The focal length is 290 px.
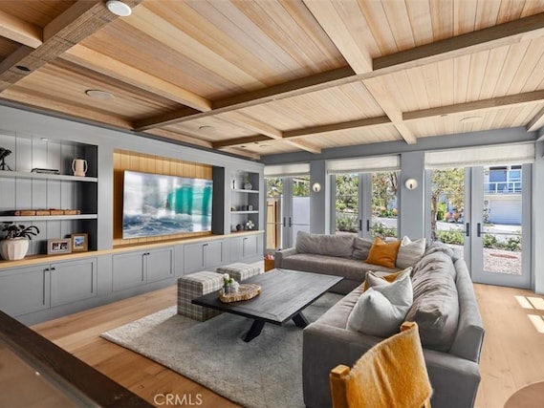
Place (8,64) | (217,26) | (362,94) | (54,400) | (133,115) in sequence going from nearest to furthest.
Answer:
(54,400) → (217,26) → (8,64) → (362,94) → (133,115)

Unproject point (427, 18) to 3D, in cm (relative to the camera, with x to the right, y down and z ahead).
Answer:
(103, -122, 190)

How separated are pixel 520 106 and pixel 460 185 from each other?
1.86 meters

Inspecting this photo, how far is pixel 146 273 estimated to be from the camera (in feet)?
14.3

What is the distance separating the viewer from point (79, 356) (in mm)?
2575

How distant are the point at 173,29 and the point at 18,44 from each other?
4.18 ft

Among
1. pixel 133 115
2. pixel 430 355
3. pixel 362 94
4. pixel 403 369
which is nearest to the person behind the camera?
pixel 403 369

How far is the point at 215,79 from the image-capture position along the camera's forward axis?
2.83m

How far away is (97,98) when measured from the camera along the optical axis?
131 inches

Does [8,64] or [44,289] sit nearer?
[8,64]

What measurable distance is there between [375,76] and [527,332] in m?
3.15

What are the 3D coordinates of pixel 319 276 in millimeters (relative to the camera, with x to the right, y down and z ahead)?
(609, 923, 3688)

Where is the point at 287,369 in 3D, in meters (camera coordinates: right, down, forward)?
(0.13, 1.36, 2.39)

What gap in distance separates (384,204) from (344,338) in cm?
445

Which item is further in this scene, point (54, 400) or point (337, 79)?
point (337, 79)

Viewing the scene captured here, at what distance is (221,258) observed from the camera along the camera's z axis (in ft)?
18.9

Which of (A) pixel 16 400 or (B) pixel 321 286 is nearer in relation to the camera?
(A) pixel 16 400

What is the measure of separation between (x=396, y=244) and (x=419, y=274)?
1.60 m

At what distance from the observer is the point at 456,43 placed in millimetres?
2088

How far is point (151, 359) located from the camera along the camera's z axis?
98.6 inches

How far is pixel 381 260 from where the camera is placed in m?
4.32

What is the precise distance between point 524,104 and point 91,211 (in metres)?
5.48

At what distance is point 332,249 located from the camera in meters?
4.99
